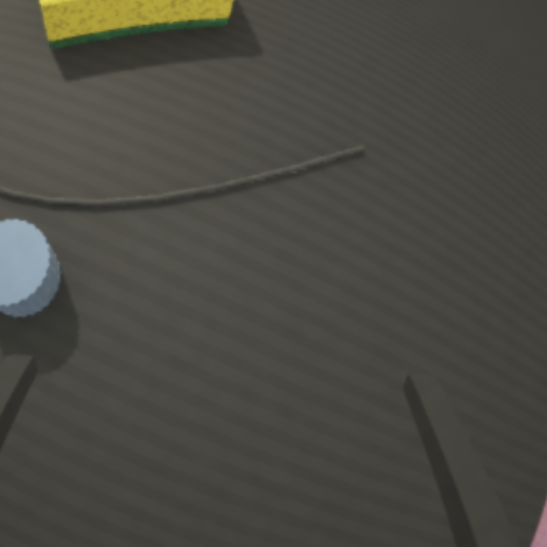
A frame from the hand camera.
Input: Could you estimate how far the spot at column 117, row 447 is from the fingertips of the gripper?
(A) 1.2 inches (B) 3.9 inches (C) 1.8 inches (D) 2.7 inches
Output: B
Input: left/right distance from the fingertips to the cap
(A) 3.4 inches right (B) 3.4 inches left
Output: B
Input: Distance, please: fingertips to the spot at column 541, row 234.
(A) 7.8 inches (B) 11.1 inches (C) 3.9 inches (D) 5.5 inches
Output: B
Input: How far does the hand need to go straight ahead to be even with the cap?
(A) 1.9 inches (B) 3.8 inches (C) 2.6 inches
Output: C
